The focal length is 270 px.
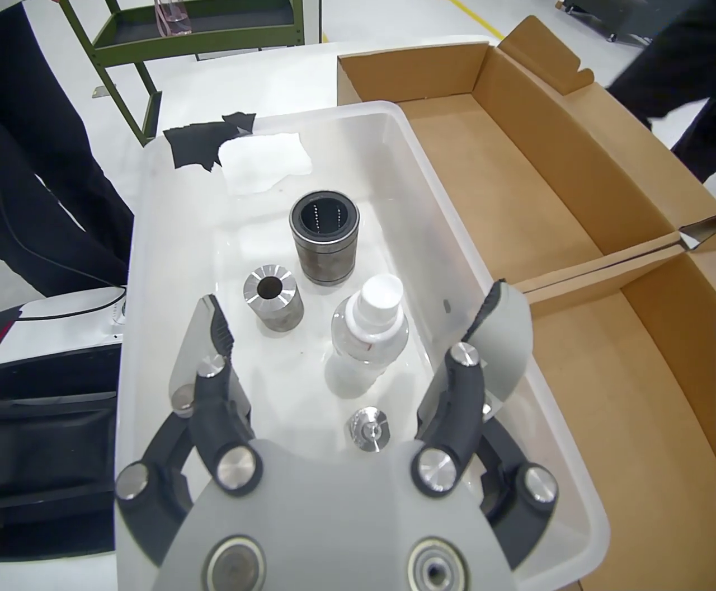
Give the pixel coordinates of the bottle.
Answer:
(370, 334)

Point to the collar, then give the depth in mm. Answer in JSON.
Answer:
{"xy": [273, 296], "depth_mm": 194}

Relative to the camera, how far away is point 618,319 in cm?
23.1

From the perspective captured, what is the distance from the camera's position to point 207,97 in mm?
373

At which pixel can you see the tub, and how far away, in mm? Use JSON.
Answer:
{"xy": [427, 169], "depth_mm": 179}

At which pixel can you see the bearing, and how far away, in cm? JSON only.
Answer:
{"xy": [325, 235], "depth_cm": 18.7}

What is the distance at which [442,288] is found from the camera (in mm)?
180

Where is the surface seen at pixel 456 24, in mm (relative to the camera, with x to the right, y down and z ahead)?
(824, -1968, 1865)

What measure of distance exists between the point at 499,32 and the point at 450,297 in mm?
2777

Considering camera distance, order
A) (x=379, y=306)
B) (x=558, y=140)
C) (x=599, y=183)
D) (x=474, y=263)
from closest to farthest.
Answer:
1. (x=379, y=306)
2. (x=474, y=263)
3. (x=599, y=183)
4. (x=558, y=140)

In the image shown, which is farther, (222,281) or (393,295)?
(222,281)

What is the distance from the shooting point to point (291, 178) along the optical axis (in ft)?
0.792

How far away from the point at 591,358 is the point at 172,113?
22.27 inches

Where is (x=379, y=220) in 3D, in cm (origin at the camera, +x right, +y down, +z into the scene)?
(3.2, -6.7, 27.5)

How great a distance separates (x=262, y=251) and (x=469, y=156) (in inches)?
10.53

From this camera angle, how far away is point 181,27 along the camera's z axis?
0.820 m

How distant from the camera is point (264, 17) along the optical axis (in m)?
0.888

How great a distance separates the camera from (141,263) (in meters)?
0.155

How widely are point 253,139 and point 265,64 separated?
32.2 centimetres

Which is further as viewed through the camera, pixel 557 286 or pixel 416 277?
pixel 416 277

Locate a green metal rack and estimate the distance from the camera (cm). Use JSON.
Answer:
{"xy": [201, 34], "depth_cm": 74.8}

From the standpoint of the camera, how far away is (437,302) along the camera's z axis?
189 mm
